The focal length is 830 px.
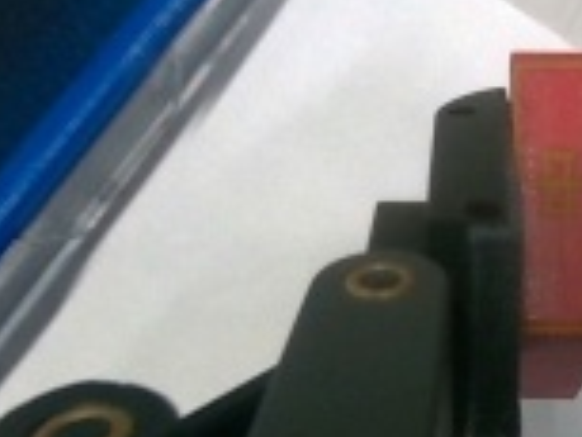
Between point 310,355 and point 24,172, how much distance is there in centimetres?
7.3

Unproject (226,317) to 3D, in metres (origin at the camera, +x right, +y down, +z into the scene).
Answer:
(-0.009, 0.016, 0.137)

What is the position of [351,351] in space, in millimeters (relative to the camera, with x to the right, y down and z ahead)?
(5, 11, 70)

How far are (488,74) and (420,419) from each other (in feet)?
0.33

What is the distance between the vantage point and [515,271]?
0.268 feet

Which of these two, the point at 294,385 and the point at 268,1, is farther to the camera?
the point at 268,1

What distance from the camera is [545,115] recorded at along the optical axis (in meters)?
0.10

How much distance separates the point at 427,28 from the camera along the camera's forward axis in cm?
15.1

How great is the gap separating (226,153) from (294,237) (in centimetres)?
1.9

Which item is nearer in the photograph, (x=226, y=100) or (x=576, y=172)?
(x=576, y=172)

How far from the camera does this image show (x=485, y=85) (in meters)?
0.15

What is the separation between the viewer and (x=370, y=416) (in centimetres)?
6.2

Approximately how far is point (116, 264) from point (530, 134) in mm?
72

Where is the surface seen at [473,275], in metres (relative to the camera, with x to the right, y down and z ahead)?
(0.018, 0.006, 0.082)

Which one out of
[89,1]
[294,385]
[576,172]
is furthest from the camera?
[89,1]

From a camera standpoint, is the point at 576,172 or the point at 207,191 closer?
the point at 576,172

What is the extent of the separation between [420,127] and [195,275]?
0.04 metres

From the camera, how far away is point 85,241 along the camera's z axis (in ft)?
0.47

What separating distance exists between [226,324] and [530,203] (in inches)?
2.29

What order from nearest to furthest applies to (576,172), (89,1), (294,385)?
(294,385) → (576,172) → (89,1)

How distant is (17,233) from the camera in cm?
12.9

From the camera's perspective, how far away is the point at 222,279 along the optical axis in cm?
13.9

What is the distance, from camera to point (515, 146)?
99 mm
